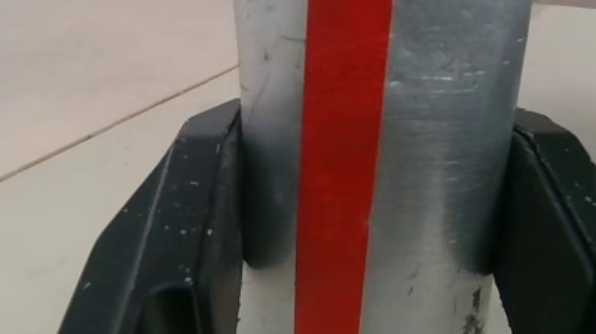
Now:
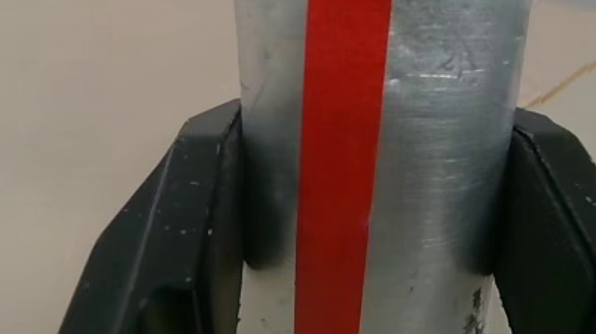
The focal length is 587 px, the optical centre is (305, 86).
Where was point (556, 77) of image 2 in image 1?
hidden
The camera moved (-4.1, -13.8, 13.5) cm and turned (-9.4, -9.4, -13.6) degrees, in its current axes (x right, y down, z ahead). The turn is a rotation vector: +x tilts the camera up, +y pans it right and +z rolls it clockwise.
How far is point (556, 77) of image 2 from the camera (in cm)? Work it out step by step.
Match in image 1: hidden, so can't triangulate
Estimated depth ≈ 45.1 cm
